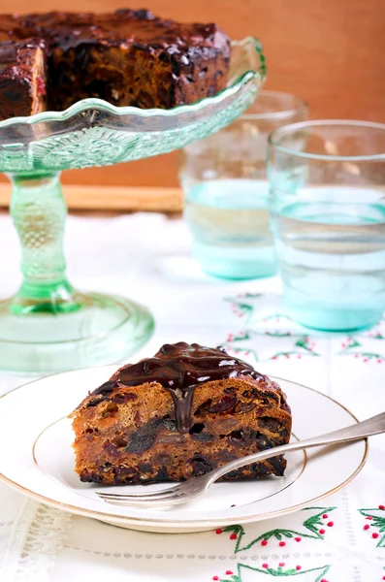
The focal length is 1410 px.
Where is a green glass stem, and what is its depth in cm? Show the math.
Position in the image: (41, 244)
Endpoints: (35, 174), (48, 312)
Span in the image = √((48 − 35)² + (312 − 174)²) = 139 px
Physical span ≈ 8.5 cm
Distance = focal length × physical span / span in the image = 1410 × 8.5 / 139 = 86.2 cm
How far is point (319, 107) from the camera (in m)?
1.128
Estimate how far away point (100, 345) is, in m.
0.836
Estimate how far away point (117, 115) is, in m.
0.732
